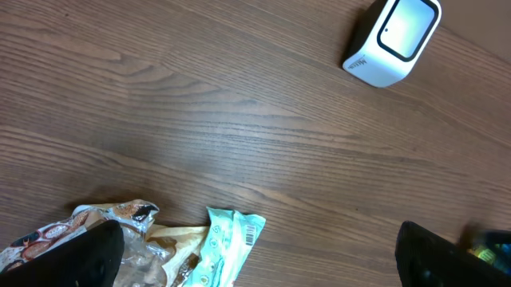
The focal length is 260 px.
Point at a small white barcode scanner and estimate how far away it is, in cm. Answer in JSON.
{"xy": [398, 23], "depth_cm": 36.3}
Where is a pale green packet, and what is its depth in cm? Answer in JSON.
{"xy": [235, 229], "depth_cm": 32.5}
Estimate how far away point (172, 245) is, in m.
0.310
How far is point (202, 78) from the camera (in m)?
0.358
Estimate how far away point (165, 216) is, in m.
0.341
